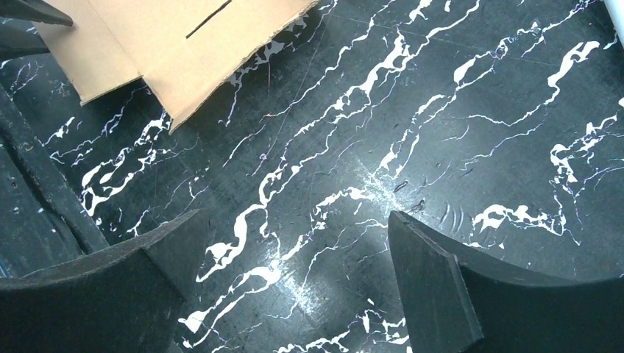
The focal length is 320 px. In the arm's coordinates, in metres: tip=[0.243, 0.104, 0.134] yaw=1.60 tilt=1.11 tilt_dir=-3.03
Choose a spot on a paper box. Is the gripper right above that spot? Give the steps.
Paper box: pixel (176, 43)
Going straight down, the gripper lands at: (325, 233)
Error right in the image ≈ -0.145 m
Error up in the image ≈ 0.189 m
Image right, in the arm's axes = (cos(yaw), sin(yaw)) = (cos(1.60), sin(1.60)) = (-0.029, 1.000)
Image up, in the arm's axes = (-sin(yaw), cos(yaw)) = (-1.000, -0.029)
Move = error right * image right + error up * image up = -0.145 * (-0.029, 1.000) + 0.189 * (-1.000, -0.029) = (-0.185, -0.150) m
Goal = tip + move = (0.243, 0.104) + (-0.185, -0.150) = (0.058, -0.046) m
Distance to move = sqrt((-0.185)^2 + (-0.150)^2) = 0.238 m
Lined up (within 0.02 m)? 0.238 >= 0.02, so no
